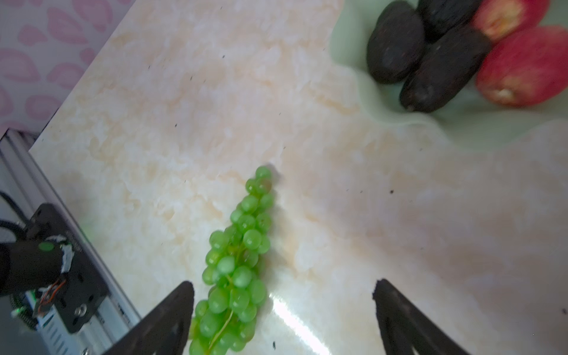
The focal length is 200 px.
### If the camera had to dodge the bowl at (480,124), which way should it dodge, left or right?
left

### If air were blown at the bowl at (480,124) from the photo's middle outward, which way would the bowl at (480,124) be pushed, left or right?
right

